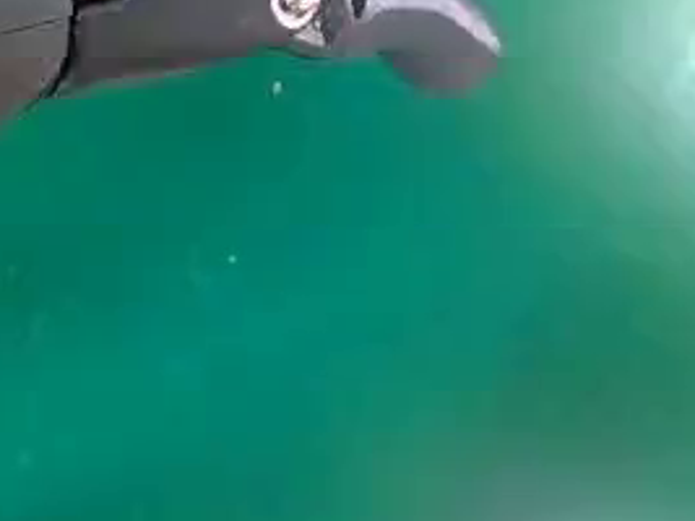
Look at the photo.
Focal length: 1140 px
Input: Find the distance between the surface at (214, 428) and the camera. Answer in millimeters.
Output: The surface at (214, 428) sits about 301 millimeters away.
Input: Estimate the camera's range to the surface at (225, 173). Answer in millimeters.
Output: It's 280 millimeters away.
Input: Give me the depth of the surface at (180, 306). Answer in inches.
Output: Looks like 11.1 inches.
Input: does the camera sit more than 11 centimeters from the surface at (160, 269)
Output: Yes
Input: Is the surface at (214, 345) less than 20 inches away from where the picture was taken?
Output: Yes
